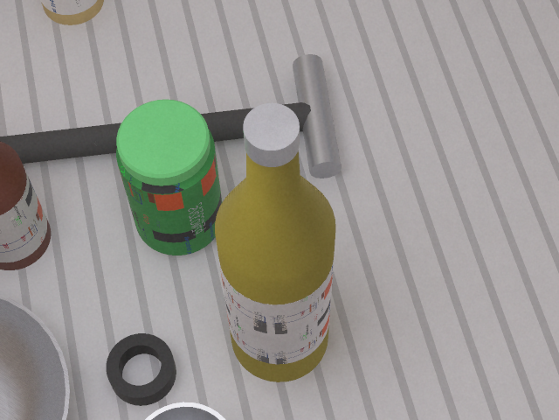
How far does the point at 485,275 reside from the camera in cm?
84.8

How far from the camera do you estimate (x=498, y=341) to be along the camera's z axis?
0.821 m

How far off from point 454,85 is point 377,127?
0.270 feet

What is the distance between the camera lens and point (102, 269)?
856 mm

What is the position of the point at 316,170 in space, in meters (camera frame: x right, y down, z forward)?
(0.031, -0.033, 0.879)

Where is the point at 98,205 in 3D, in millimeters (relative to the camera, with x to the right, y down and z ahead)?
(-152, -4, 884)

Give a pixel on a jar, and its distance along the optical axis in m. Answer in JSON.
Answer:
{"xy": [169, 176], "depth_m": 0.750}

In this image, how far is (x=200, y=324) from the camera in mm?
832

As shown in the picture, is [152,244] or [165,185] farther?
[152,244]

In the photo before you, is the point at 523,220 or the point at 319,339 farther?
the point at 523,220

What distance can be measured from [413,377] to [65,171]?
1.116 ft

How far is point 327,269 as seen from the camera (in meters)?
0.676

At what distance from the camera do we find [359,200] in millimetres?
882

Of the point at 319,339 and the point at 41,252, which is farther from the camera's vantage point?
the point at 41,252

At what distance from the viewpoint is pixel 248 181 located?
1.970ft

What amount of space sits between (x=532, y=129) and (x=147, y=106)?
1.129 ft

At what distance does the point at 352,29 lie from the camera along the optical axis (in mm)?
967

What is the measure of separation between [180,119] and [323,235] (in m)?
0.180
